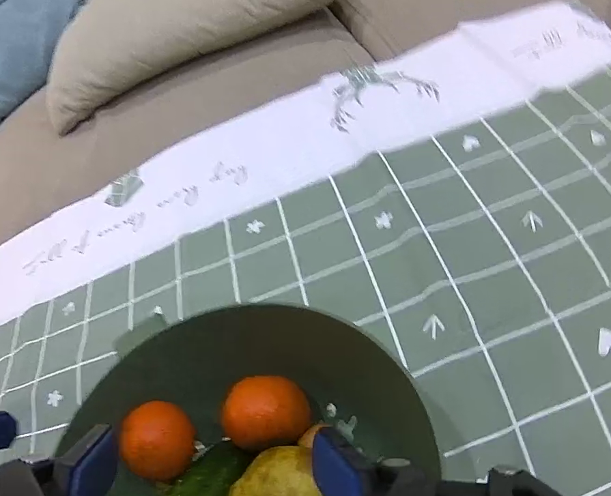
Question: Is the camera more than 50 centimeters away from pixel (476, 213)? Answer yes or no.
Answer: No

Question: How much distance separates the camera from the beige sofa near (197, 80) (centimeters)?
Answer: Approximately 61.3 centimeters

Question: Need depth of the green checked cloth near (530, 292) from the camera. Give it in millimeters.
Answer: Approximately 288 millimeters

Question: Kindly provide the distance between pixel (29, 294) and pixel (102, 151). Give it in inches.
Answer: Approximately 8.5 inches

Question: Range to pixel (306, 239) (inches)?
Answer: Approximately 14.9 inches

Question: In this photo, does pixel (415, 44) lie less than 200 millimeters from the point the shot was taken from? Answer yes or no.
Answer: No

